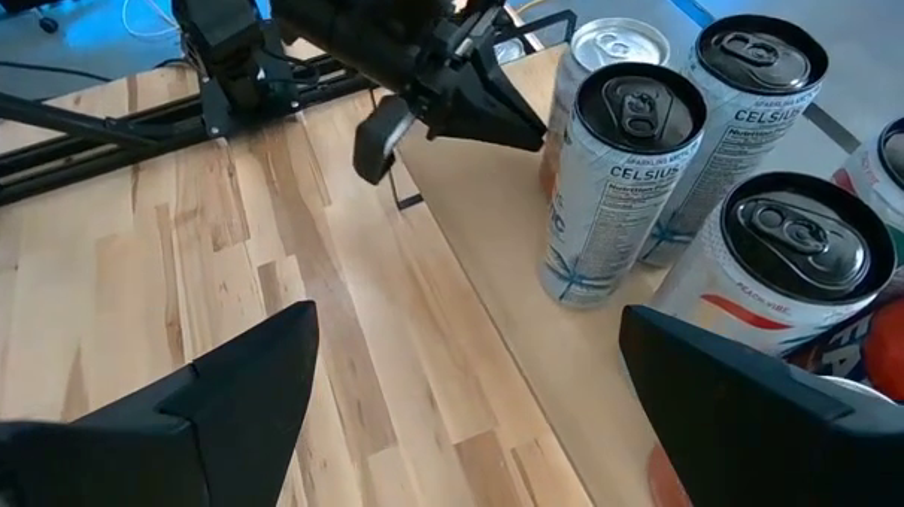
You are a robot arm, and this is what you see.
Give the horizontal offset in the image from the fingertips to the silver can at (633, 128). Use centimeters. 7.2 centimeters right
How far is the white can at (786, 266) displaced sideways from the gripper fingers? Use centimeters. 11.0 centimeters right
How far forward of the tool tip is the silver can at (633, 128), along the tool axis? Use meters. roughly 0.110 meters
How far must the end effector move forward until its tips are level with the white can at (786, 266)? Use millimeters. roughly 56 millimeters
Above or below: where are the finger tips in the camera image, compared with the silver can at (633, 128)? below
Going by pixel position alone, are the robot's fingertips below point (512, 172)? yes
